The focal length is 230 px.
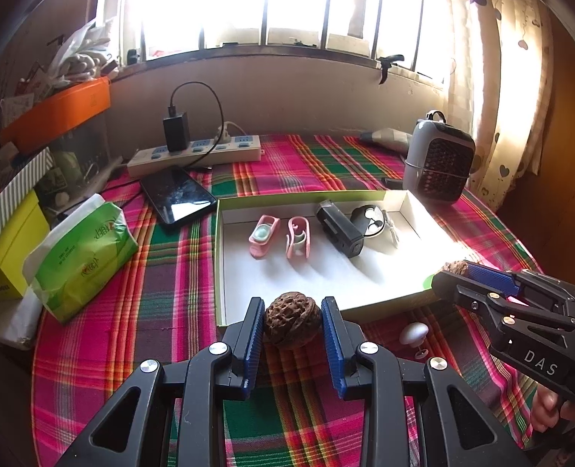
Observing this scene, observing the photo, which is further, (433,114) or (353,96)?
(353,96)

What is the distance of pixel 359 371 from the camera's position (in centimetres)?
6.8

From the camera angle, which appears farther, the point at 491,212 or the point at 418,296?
the point at 491,212

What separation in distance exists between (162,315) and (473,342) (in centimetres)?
29.8

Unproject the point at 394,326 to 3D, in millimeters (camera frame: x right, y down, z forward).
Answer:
(94, 81, 177)

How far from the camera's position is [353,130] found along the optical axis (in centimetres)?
56.8

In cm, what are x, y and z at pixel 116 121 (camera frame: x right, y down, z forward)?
(-40.4, -27.2, 39.4)

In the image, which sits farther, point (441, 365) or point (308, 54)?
point (308, 54)

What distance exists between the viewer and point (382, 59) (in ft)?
1.46

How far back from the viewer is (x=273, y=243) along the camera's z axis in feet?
0.80

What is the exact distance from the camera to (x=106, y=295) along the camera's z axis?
0.18 m

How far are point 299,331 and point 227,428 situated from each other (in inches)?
3.88

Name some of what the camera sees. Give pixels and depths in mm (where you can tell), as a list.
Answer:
- walnut [291,320]: 103 mm
- shallow white box [220,275]
- white mushroom-shaped knob [415,332]: 150 mm
- plaid cloth [159,289]: 194 mm

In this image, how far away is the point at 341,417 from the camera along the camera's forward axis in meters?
0.12

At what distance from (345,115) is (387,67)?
0.19 meters

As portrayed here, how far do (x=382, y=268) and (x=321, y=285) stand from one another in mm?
71

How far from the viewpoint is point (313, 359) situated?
15.6cm

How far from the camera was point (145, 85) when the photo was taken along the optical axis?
1.227ft
